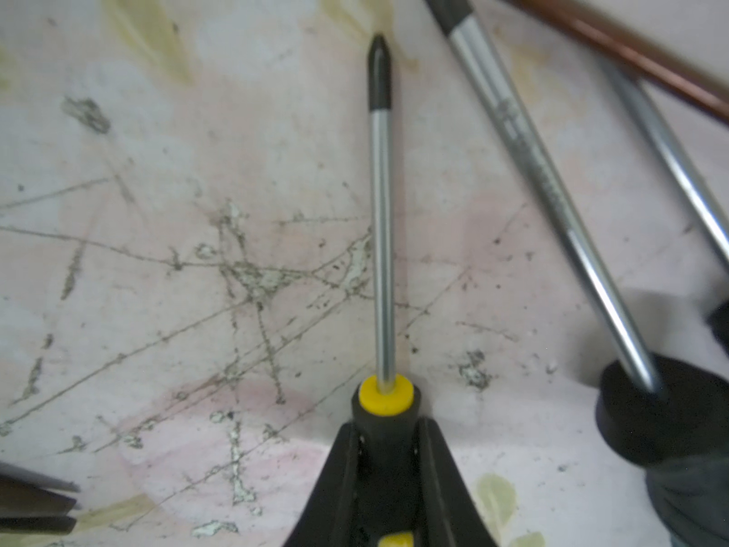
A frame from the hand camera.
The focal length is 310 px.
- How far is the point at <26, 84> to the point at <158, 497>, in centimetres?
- 11.7 cm
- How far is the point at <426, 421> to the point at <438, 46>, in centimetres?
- 8.9 cm
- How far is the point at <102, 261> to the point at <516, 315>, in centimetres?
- 10.7 cm
